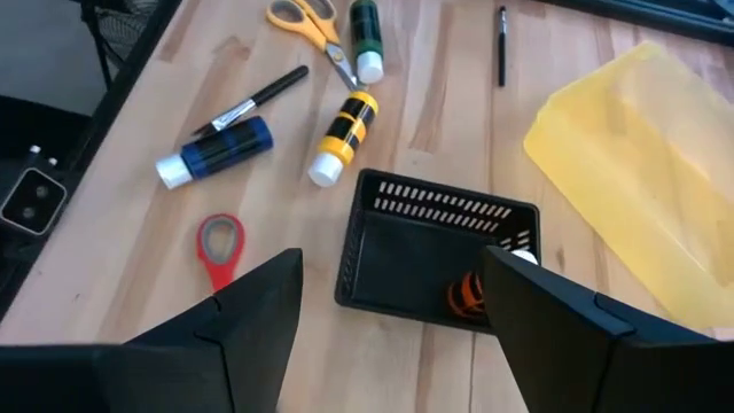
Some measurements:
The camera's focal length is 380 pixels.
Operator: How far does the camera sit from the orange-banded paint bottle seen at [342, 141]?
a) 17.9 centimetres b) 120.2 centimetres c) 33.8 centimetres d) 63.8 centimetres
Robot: c) 33.8 centimetres
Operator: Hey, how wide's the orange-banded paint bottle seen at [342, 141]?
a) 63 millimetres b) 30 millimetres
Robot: b) 30 millimetres
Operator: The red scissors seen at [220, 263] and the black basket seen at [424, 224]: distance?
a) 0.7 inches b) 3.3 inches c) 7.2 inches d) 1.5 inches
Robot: c) 7.2 inches
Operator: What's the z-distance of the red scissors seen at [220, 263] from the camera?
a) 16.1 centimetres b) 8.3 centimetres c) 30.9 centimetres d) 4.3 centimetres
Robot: c) 30.9 centimetres
